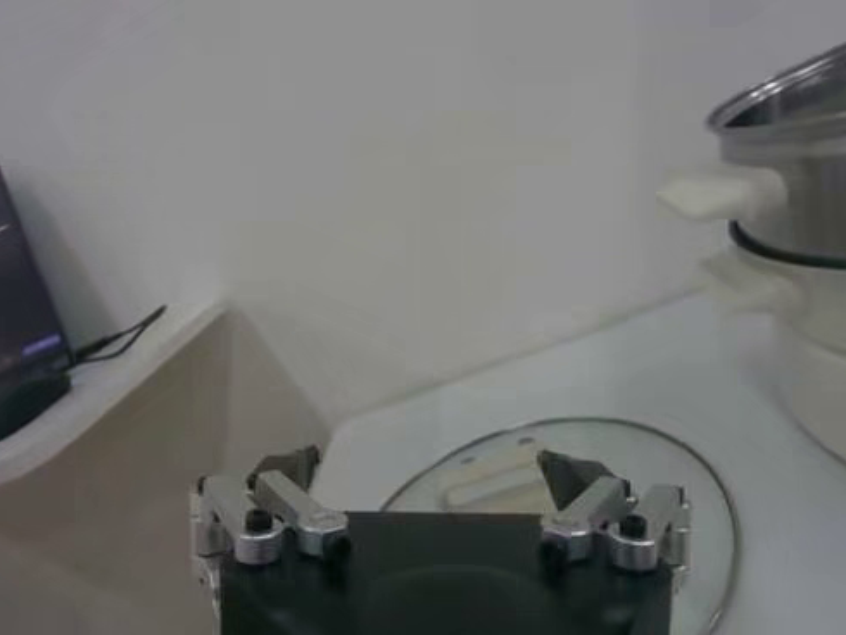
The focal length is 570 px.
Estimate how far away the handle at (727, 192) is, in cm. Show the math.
Real size ≈ 6.9 cm
Endpoints: (658, 195), (786, 190)
Size in the image = sqrt((786 - 658)^2 + (195 - 190)^2) = 128 px
Distance = focal length * real size / size in the image = 570 * 6.9 / 128 = 30.7 cm
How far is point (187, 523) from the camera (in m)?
0.80
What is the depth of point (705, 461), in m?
0.40
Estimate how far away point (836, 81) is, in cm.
38.5
